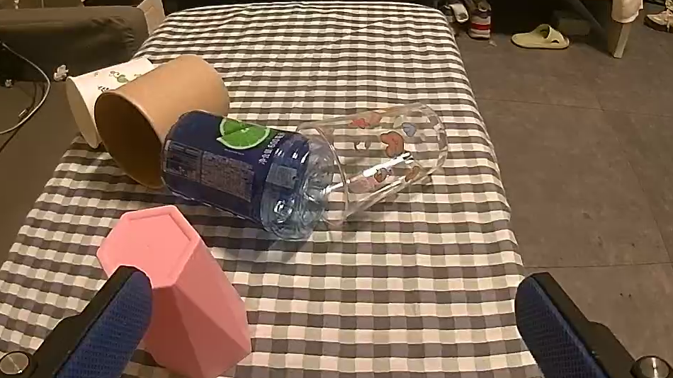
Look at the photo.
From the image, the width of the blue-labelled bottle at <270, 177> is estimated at 6.1 cm.
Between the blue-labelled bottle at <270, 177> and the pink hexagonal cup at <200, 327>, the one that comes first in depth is the pink hexagonal cup.
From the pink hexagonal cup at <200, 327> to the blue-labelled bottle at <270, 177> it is 10.2 cm.
